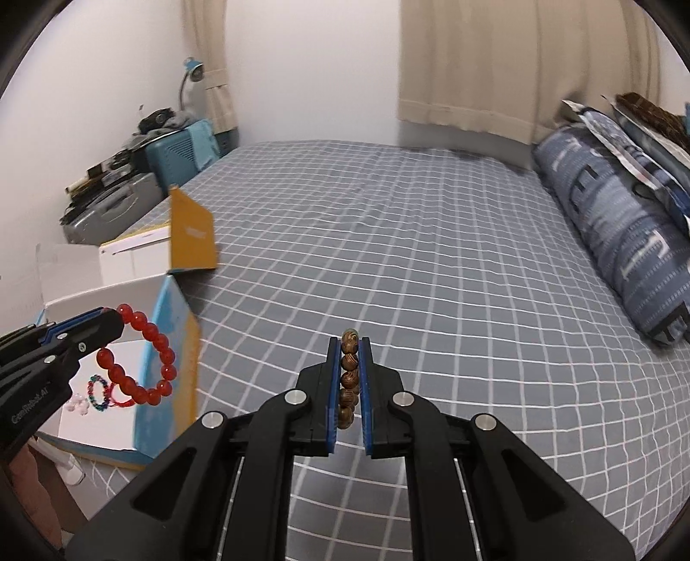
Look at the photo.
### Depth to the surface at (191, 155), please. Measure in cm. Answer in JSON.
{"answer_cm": 94.0}

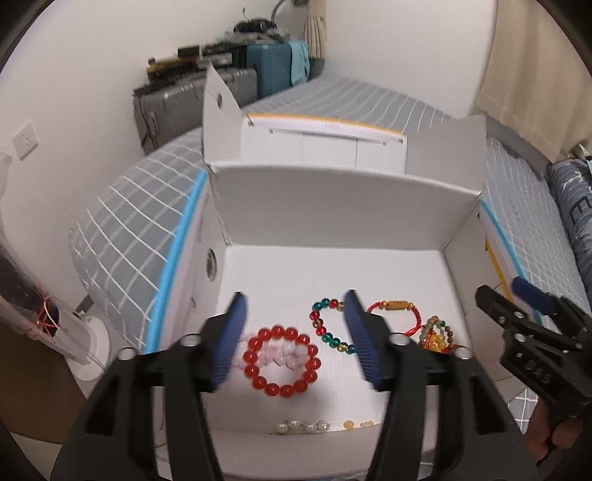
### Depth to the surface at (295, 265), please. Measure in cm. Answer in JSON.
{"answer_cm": 27.3}

